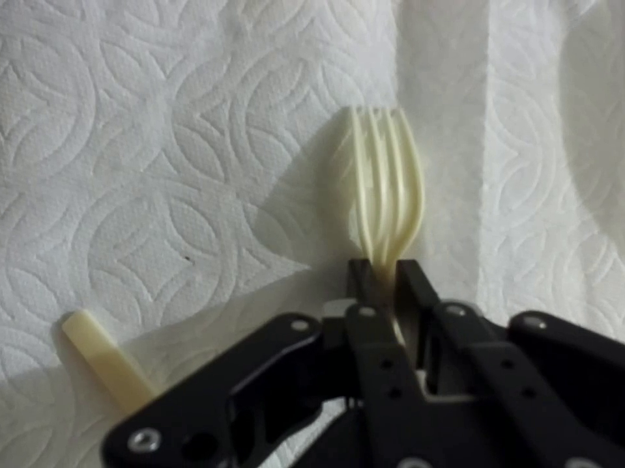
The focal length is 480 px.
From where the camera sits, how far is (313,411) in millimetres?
124

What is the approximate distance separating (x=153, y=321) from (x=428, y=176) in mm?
114

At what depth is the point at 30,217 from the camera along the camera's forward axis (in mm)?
165

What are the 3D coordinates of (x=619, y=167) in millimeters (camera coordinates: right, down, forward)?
(121, -26, 193)

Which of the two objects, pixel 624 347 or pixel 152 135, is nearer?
pixel 624 347

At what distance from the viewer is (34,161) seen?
16.6cm

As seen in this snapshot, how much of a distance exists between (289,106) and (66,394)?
0.129 metres

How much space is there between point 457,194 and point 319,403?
98 mm

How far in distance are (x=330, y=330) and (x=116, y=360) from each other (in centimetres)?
8.4

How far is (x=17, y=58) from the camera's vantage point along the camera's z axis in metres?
0.167

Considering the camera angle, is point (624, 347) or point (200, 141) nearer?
point (624, 347)

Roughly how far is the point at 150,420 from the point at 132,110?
12.1 centimetres

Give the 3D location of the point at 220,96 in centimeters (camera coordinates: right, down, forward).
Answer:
(-3.4, -5.1, 17.5)

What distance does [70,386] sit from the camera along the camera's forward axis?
0.165 metres

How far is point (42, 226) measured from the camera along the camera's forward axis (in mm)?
166

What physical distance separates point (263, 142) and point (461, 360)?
104mm

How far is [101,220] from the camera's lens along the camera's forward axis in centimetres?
16.9

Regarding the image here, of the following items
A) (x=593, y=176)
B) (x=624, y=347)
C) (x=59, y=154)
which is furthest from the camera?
(x=593, y=176)

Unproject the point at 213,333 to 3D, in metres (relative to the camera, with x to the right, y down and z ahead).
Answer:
(-0.036, 0.036, 0.172)

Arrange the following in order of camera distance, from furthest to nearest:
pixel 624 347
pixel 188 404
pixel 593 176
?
pixel 593 176 > pixel 624 347 > pixel 188 404

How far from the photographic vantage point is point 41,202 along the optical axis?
0.545 ft

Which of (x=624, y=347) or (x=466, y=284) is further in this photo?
(x=466, y=284)

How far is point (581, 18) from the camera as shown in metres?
0.195
